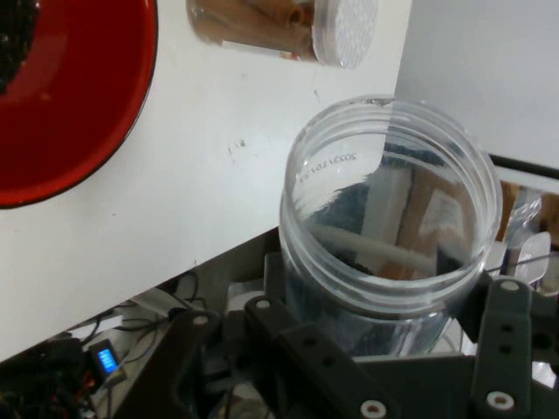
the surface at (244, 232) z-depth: 53.2 centimeters
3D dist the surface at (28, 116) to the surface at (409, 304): 21.7 centimeters
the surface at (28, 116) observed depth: 27.1 centimeters
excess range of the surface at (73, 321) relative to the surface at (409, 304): 21.2 centimeters
